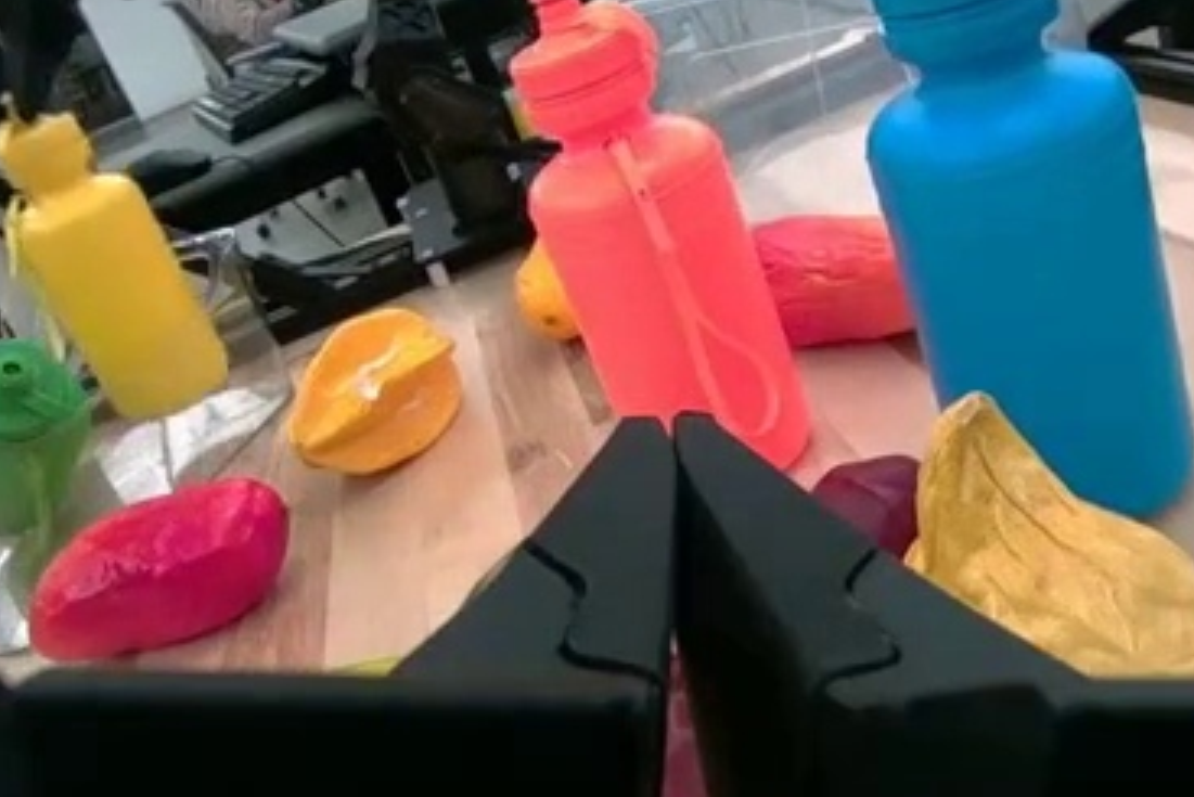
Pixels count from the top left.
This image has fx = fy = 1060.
The true width of the yellow bottle is 7.3 cm.
From where the picture was taken, the yellow bottle is about 57.8 cm away.
Measured end to end, the yellow bottle is approximately 17.7 cm.
